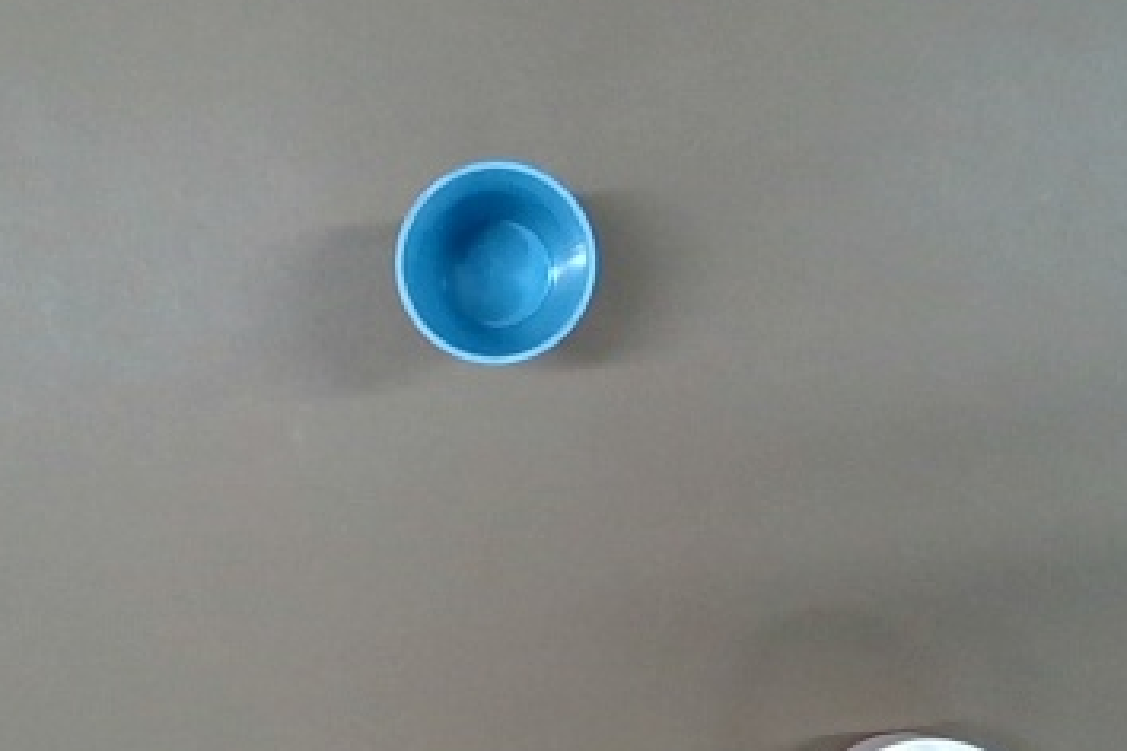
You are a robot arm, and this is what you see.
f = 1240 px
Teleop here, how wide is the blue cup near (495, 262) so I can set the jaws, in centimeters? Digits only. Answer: 9.0
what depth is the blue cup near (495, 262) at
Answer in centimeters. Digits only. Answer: 59.2
